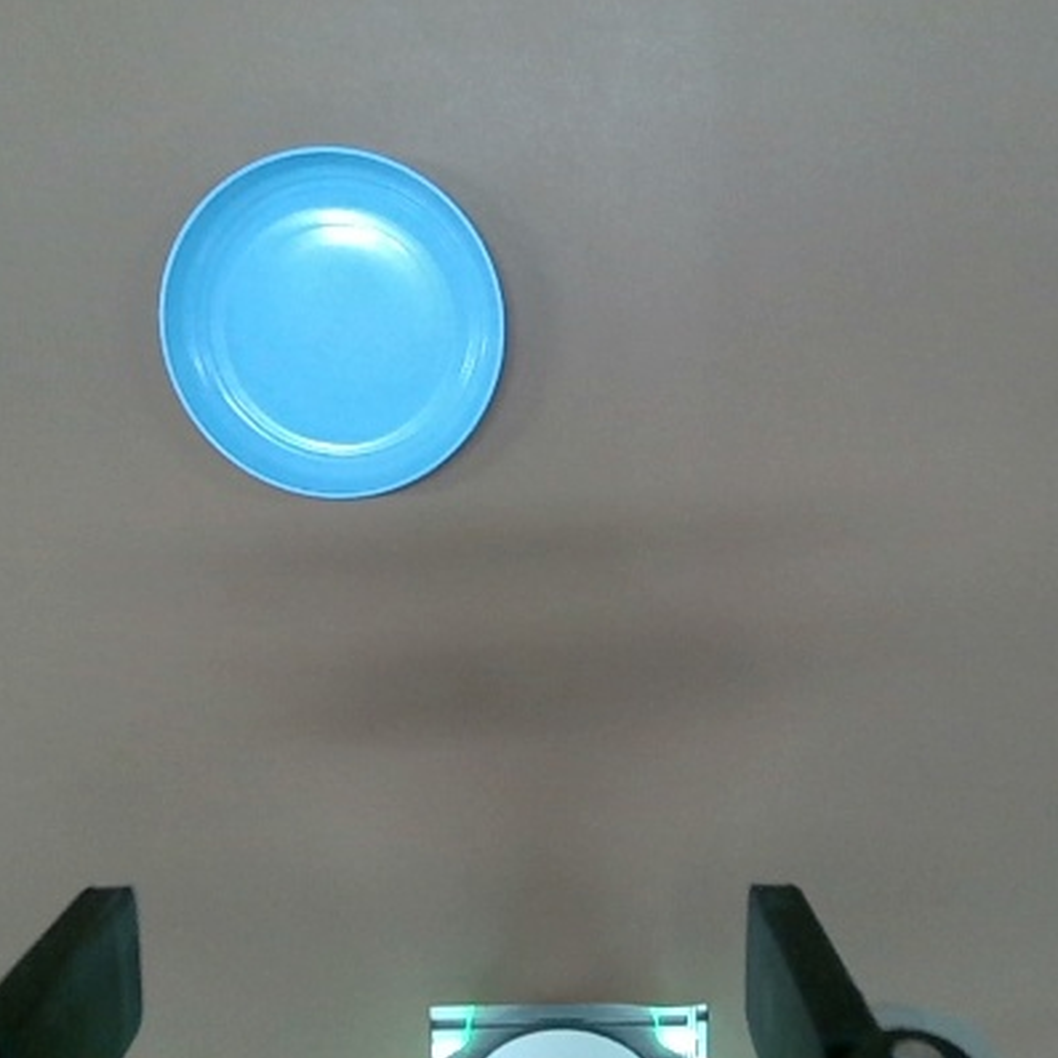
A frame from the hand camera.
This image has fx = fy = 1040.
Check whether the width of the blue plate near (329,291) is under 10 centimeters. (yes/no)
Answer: No
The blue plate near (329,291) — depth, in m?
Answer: 0.600
